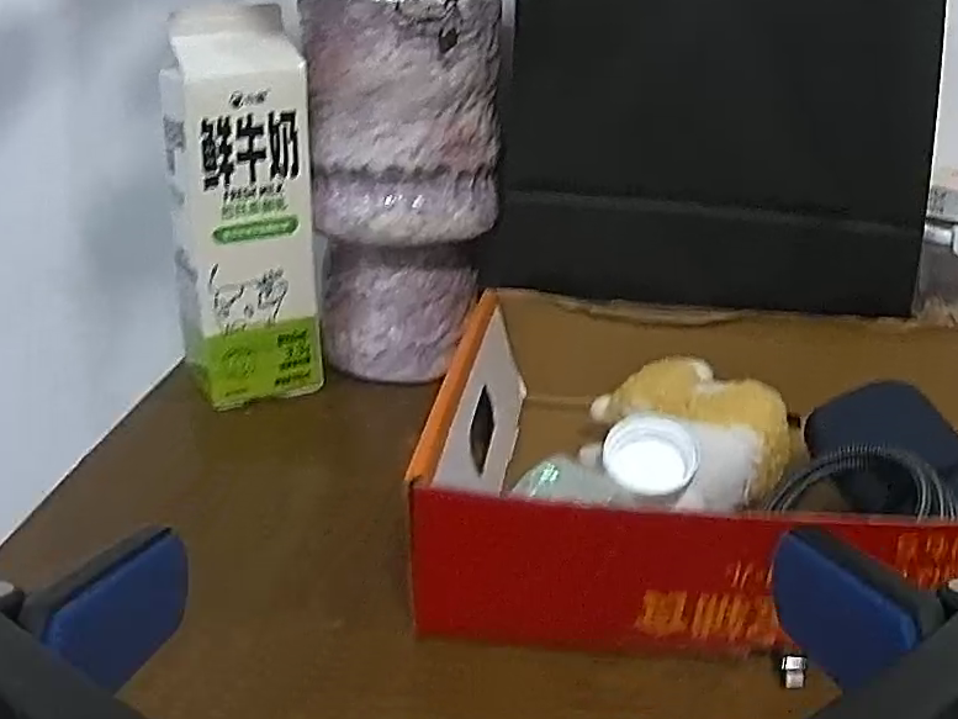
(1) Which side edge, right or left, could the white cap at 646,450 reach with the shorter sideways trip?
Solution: right
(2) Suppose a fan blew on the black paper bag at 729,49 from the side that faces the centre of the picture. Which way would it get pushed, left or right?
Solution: right
